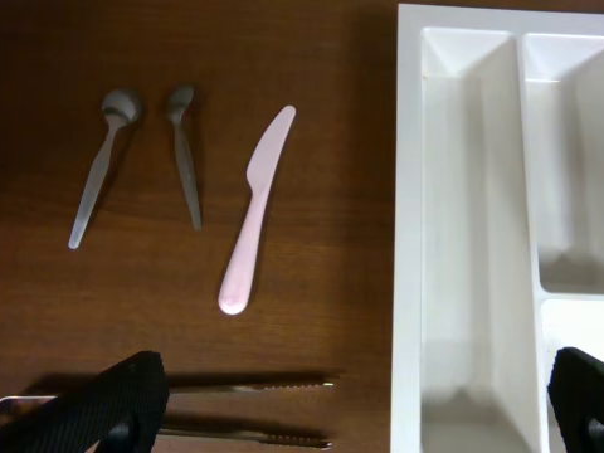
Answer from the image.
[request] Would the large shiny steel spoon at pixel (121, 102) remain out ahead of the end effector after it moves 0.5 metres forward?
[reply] No
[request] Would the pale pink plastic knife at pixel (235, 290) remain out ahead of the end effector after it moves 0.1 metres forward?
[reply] Yes
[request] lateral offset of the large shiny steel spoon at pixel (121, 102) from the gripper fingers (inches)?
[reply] 7.7 inches left
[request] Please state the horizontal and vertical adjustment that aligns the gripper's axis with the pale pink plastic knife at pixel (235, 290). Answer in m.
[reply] 0.091 metres left, 0.102 metres down
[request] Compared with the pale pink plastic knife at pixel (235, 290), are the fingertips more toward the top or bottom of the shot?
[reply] Bottom
